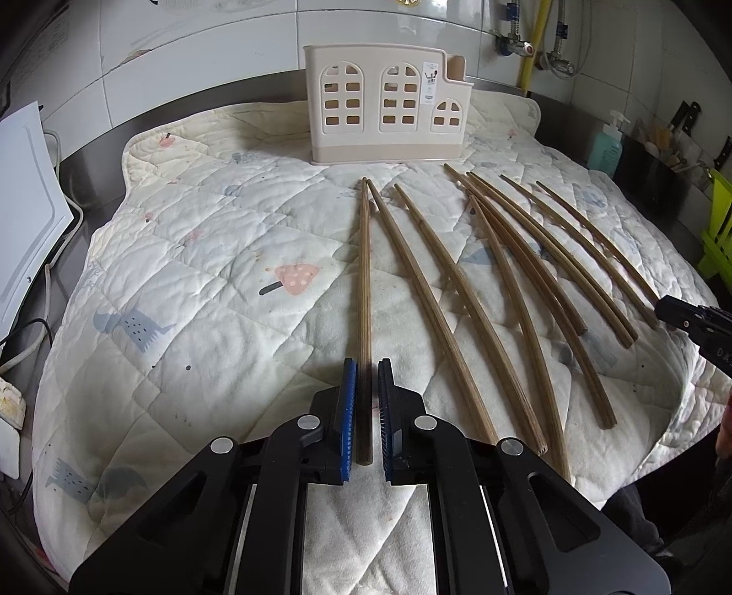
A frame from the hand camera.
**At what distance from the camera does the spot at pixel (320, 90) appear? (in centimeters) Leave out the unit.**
23.1

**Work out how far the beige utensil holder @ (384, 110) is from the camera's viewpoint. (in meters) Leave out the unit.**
0.257

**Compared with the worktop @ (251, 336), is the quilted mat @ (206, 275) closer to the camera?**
no

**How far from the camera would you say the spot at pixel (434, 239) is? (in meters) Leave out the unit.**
0.192

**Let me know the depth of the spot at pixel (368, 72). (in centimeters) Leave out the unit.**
22.0

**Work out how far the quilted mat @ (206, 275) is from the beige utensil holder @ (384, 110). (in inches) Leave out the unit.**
9.5

